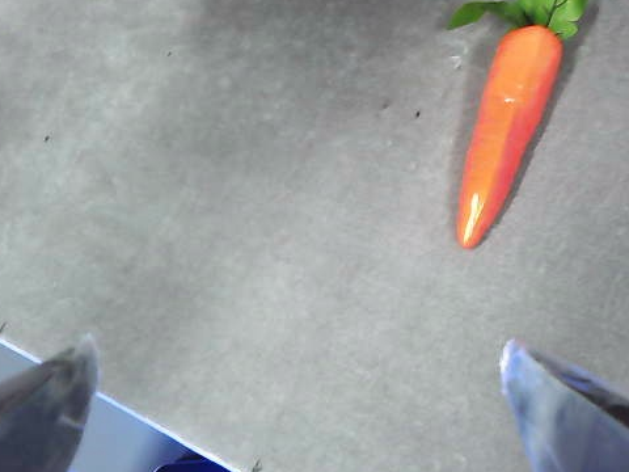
Input: Check: the carrot at (507, 129) nearer than 0.5 metres to camera? Return a boolean.
Output: True
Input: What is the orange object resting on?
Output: A grey, speckled surface
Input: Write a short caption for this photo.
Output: A robot gripper's view of a shiny toy-like carrot lying on a plain surface.
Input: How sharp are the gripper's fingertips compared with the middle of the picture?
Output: The fingertips at the bottom edges look blurry, while the middle of the picture is clearer.
Input: For the log: distance between the carrot at (507, 129) and pixel (410, 119)?
Output: 0.073 metres
Input: I need to know if pixel (39, 223) is closer than 0.22 metres to the camera. Return a boolean.
Output: False
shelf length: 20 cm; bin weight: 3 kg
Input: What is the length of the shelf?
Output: The shelf is 20 cm long.
